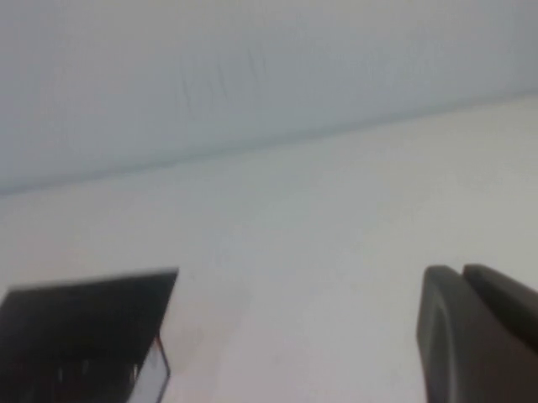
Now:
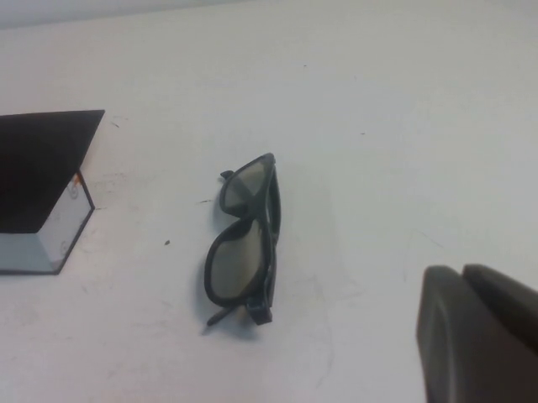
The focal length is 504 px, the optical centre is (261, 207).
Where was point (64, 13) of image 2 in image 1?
[141, 181]
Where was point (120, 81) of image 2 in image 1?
[191, 242]
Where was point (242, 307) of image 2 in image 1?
out of view
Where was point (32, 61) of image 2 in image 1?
[114, 228]
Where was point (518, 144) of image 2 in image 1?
out of view
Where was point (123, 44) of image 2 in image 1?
[192, 207]
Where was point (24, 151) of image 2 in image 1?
[110, 321]
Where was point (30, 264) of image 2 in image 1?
out of view
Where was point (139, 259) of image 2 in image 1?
out of view
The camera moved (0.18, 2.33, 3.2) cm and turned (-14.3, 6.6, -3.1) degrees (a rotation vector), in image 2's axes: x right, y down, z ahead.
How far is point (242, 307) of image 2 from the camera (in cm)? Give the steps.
In image 1: out of view, so can't triangulate
Depth ≈ 29.5 cm
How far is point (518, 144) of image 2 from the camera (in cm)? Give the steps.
In image 1: out of view, so can't triangulate
Depth ≈ 40.0 cm
